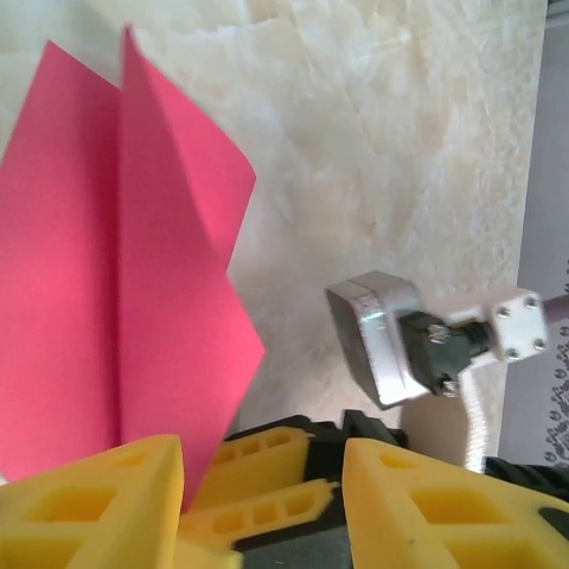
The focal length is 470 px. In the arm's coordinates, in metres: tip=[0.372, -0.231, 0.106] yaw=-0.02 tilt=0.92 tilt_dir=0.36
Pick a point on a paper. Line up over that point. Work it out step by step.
Paper: pixel (95, 332)
Where the gripper would land: (46, 365)
Offset right in the picture ≈ 0.018 m
Offset up in the picture ≈ 0.008 m
Picture right, in the arm's axes = (cos(yaw), sin(yaw)) = (cos(-0.02), sin(-0.02)) = (1.000, -0.020)
Picture up, in the arm's axes = (-sin(yaw), cos(yaw)) = (0.020, 1.000)
Move = offset right × picture right + offset up × picture up = 0.018 × (1.000, -0.020) + 0.008 × (0.020, 1.000) = (0.018, 0.008) m
New position = tip + move = (0.372, -0.231) + (0.018, 0.008) = (0.390, -0.223) m
Length of the move = √(0.018² + 0.008²) = 0.01970 m
Lined up before moving (within 0.02 m)? 0.01970 < 0.02, so yes
